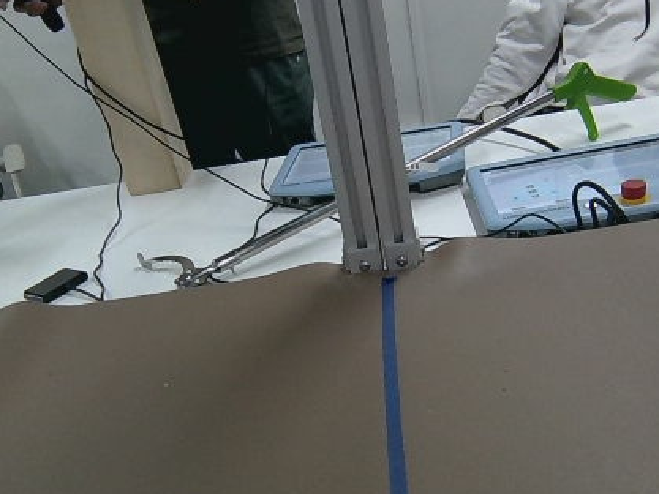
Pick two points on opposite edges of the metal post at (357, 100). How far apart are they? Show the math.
Actual size: about 5.9 cm
Opposite edges: (319, 107), (394, 95)
Size in the image = sqrt((394 - 319)^2 + (107 - 95)^2) = 76 px
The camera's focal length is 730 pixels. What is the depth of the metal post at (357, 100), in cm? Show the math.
Distance = focal length * actual size / size in the image = 730 * 5.9 / 76 = 56.7 cm
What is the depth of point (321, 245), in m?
0.966
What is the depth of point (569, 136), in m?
1.171
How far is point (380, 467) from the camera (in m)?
0.434
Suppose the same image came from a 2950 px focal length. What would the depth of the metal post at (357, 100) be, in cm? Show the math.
Distance = focal length * actual size / size in the image = 2950 * 5.9 / 76 = 229.0 cm
